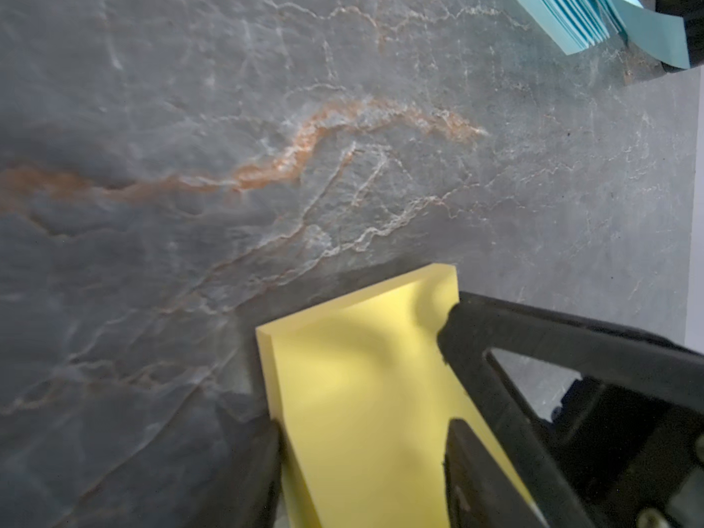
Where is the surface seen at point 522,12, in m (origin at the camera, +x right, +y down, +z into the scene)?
(0.088, -0.122, 0.168)

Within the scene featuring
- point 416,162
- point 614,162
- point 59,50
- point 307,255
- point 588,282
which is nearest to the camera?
point 59,50

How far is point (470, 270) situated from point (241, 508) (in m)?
0.121

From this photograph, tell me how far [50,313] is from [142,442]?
34mm

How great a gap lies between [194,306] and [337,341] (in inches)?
1.58

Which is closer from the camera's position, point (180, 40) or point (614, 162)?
point (180, 40)

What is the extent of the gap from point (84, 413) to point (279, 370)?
4.2 cm

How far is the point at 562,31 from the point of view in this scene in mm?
181

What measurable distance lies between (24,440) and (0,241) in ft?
0.121

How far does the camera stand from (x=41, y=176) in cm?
6.7

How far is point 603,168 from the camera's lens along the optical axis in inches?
9.63

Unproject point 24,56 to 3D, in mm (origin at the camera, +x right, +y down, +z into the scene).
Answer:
(-63, -38, 64)

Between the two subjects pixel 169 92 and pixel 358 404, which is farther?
pixel 358 404

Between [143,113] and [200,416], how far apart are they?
2.75 inches

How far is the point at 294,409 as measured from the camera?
93 millimetres

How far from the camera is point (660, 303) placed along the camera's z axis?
363 millimetres

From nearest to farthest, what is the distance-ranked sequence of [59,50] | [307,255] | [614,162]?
[59,50]
[307,255]
[614,162]

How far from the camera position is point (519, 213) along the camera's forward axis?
17.6cm

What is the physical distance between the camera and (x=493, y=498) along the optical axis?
0.069 meters

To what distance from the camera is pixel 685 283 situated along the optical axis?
1.451 feet

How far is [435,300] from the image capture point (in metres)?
0.123

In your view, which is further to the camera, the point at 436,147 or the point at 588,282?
the point at 588,282

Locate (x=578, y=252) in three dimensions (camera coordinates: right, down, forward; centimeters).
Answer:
(15.3, -0.8, 22.5)
